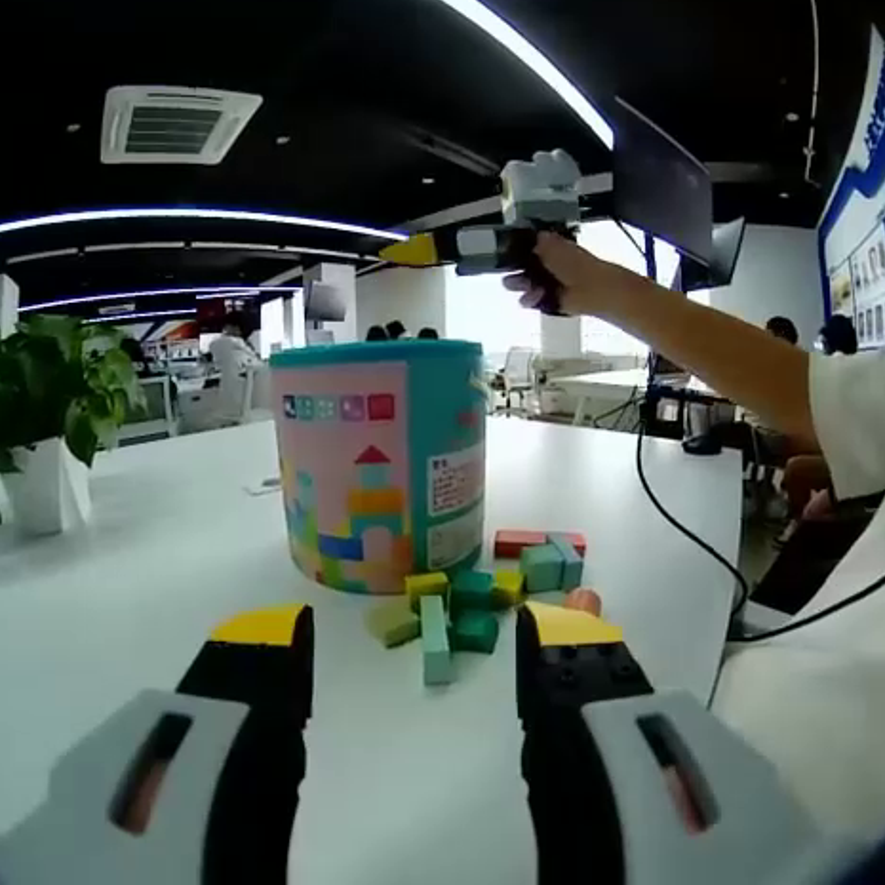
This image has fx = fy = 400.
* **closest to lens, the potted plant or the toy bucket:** The toy bucket
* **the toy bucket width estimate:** 6.7 inches
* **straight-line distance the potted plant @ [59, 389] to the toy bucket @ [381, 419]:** 16.1 inches
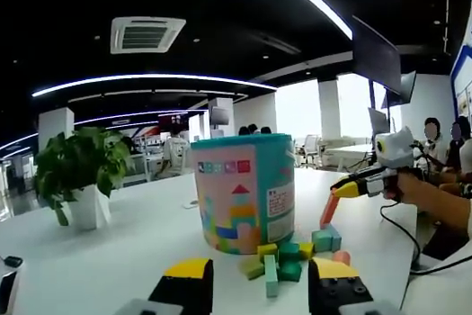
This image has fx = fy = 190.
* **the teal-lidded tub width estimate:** 6.6 inches
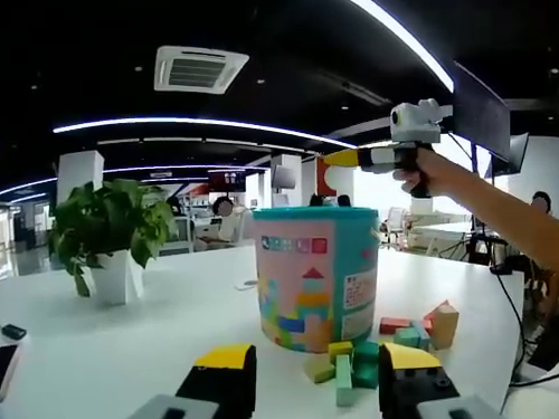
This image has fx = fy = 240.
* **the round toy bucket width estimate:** 6.7 inches
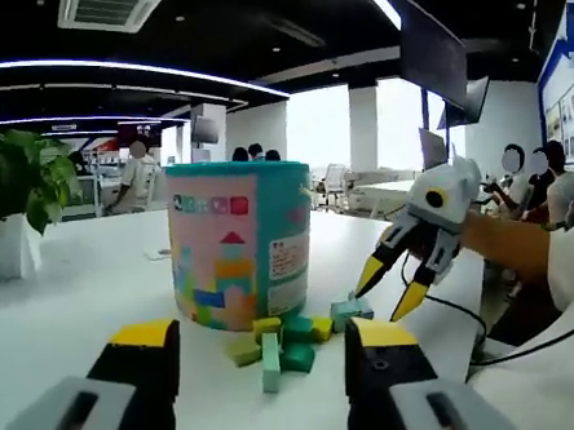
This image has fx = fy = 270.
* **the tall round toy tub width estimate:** 6.8 inches
